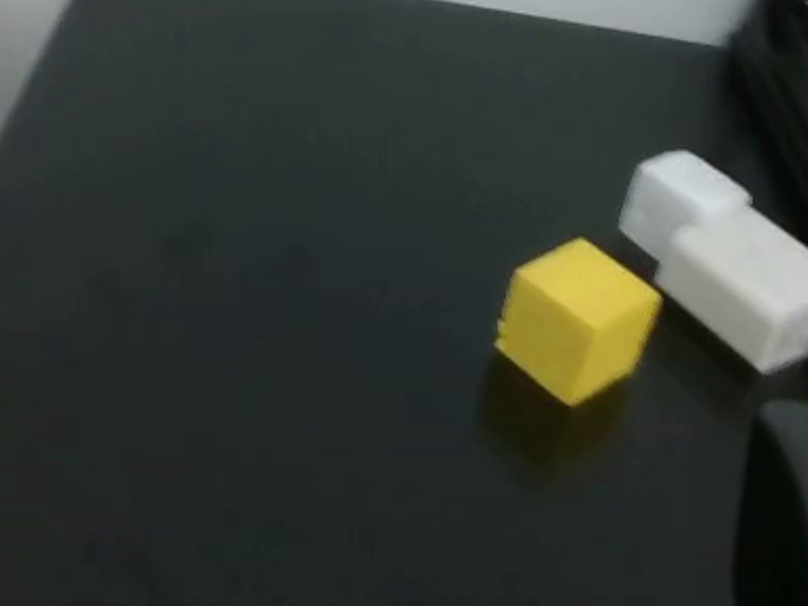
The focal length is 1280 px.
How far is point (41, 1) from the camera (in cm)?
73.7
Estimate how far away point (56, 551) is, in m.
0.360
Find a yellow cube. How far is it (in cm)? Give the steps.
Location: (577, 322)
Endpoints: (533, 378), (615, 264)
Apparent size = √((615 - 533)² + (378 - 264)²) = 140 px
Real size ≈ 4.9 cm
Distance = focal length · real size / apparent size = 1280 · 4.9 / 140 = 44.8 cm
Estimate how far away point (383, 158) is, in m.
0.561
